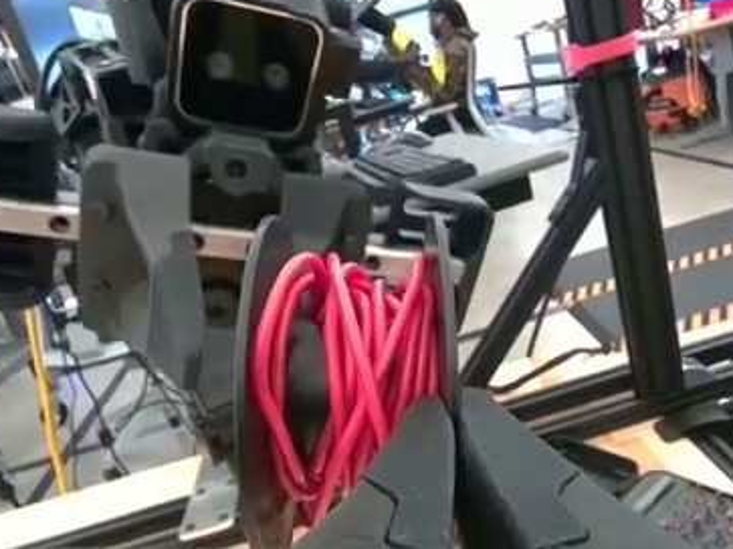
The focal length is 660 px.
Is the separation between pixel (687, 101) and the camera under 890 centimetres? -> Yes
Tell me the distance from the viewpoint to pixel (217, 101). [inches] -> Estimated at 8.8 inches.
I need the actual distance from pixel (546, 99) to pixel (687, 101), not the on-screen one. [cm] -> ~100.2 centimetres
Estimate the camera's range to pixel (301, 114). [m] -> About 0.232 metres.
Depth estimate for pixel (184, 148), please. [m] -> Depth: 0.228 metres.
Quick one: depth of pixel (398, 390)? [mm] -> Estimated at 115 millimetres.
